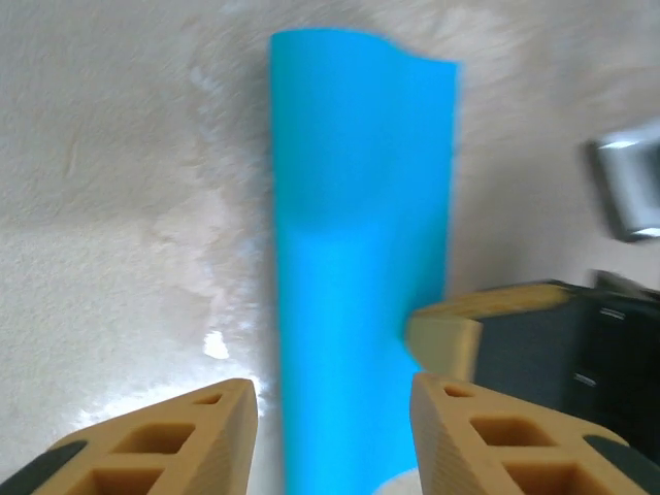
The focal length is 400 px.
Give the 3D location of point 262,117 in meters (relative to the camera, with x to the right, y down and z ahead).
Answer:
(-0.022, -0.044, 0.137)

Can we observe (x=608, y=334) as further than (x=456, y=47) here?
No

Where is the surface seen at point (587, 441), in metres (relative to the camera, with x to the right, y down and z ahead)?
(0.040, 0.030, 0.061)

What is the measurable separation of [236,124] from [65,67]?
1.97 inches

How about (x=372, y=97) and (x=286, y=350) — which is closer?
(x=372, y=97)

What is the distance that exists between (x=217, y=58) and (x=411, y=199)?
9.0 centimetres

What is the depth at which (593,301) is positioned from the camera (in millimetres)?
138

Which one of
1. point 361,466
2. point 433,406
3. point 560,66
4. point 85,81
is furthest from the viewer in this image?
point 560,66

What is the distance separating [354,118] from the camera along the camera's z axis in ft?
0.420

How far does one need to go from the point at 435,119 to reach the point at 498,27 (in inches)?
1.89

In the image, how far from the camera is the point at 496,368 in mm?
146

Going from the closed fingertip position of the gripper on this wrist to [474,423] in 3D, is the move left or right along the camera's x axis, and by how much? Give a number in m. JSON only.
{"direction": "right", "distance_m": 0.025}

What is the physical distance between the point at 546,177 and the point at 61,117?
20.2 cm

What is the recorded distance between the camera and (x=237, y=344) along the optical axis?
153 mm

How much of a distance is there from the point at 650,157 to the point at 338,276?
0.366 feet

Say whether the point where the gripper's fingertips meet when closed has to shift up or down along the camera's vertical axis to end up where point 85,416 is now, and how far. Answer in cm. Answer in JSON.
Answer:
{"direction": "down", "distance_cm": 2.5}

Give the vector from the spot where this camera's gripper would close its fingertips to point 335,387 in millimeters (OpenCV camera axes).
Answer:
(3, 21, 63)

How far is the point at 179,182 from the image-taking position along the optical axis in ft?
0.432

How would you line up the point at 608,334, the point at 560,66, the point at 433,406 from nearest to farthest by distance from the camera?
the point at 433,406 < the point at 608,334 < the point at 560,66

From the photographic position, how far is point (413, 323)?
0.175 meters

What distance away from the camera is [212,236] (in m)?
0.140

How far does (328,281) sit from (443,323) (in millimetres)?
50

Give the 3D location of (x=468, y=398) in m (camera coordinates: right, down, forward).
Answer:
(0.027, 0.029, 0.076)

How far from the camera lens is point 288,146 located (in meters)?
0.130

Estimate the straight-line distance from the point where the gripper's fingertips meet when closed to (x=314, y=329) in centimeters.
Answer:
5.6

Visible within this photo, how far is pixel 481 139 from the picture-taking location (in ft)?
0.576
